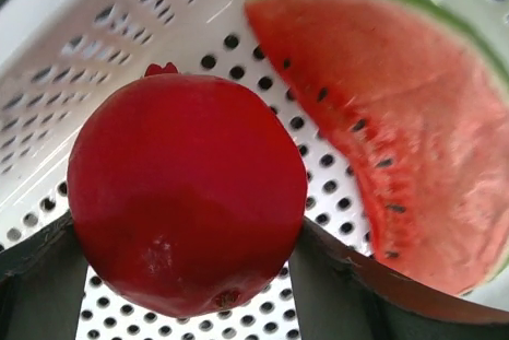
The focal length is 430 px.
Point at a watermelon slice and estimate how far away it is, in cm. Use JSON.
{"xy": [397, 81], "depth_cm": 13.9}
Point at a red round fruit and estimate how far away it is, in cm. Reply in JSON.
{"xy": [188, 173], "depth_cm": 10.4}
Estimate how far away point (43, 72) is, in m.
0.110
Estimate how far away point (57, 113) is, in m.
0.153
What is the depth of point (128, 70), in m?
0.163
